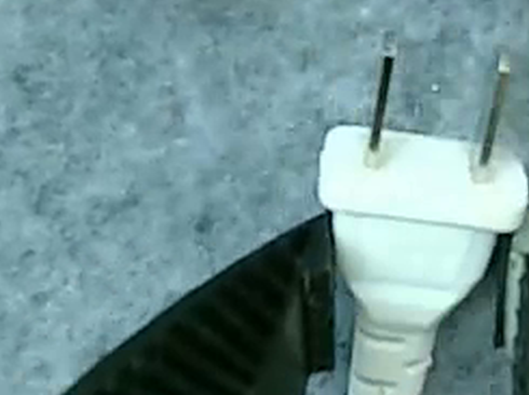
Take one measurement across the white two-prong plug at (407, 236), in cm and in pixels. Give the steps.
Actual span: about 2.2 cm
Edge pixels: (335, 246), (521, 221)
Span in the image = sqrt((521 - 335)^2 + (246 - 221)^2) = 188 px
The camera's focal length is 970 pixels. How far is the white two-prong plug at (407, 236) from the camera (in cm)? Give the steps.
Distance from the camera = focal length * actual span / span in the image = 970 * 2.2 / 188 = 11.4 cm
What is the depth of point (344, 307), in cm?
13.0
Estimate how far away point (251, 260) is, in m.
0.114
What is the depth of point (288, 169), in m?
0.122
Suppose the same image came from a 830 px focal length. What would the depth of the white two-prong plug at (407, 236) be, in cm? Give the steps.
Distance from the camera = focal length * actual span / span in the image = 830 * 2.2 / 188 = 9.7 cm
